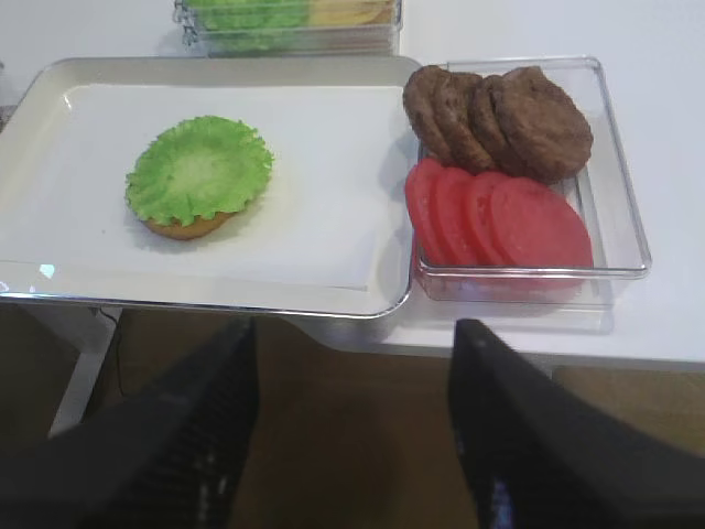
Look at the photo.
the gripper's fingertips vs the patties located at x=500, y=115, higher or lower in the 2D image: Lower
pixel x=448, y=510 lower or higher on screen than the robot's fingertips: Lower
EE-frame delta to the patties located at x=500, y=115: Right: 10 centimeters, up: 2 centimeters and forward: 27 centimeters
